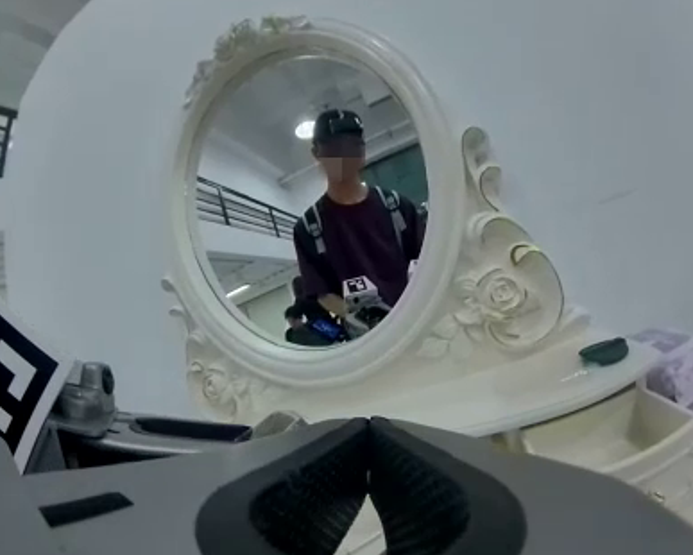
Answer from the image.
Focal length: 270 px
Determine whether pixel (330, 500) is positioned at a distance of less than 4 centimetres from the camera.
No.
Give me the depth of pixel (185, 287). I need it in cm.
47.6 centimetres.
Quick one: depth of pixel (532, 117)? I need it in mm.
333 millimetres.
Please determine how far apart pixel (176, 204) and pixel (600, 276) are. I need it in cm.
77.0 centimetres.
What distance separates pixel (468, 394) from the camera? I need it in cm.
30.5 centimetres.
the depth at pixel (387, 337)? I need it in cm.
36.4 centimetres.
